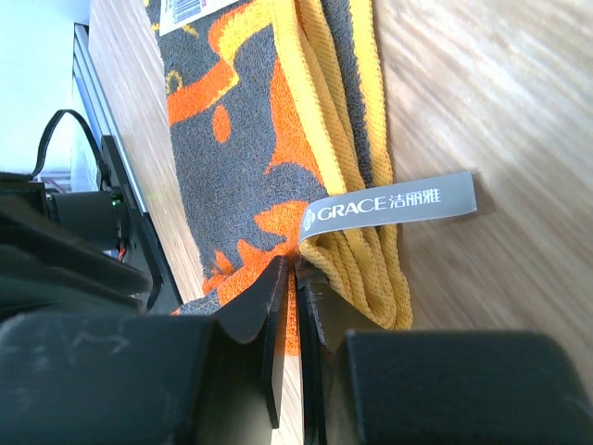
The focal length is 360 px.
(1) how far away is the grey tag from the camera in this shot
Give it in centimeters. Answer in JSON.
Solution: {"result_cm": 10}
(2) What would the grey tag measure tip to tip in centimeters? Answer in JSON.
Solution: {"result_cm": 5}
